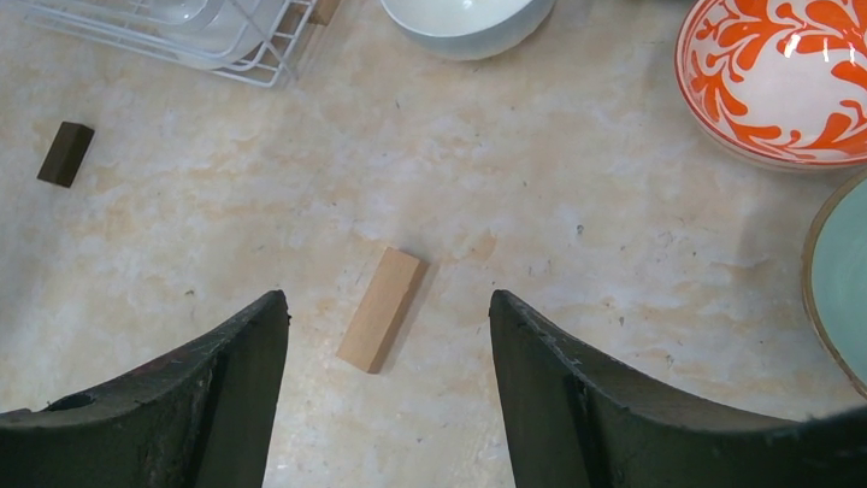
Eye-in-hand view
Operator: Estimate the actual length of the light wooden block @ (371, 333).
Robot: Approximately 74 millimetres
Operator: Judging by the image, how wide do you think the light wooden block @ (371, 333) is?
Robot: Approximately 28 millimetres
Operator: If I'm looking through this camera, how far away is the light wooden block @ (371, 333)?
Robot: Approximately 314 millimetres
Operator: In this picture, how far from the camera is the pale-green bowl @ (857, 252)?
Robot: Approximately 221 millimetres
